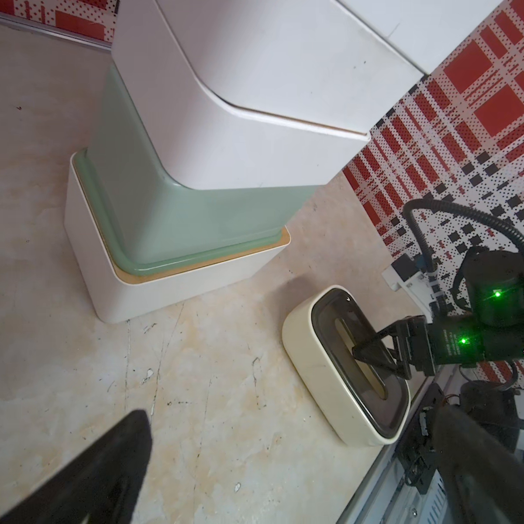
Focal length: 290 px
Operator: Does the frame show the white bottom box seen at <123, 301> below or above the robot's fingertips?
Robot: In the frame, the white bottom box seen at <123, 301> is above the robot's fingertips.
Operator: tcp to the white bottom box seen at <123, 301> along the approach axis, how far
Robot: The white bottom box seen at <123, 301> is 155 millimeters ahead.
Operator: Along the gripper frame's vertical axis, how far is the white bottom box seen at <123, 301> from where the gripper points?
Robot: The gripper's vertical error to the white bottom box seen at <123, 301>, expressed in its own frame, is 61 millimeters down.
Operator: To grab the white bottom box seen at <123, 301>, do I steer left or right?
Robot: My answer: left.
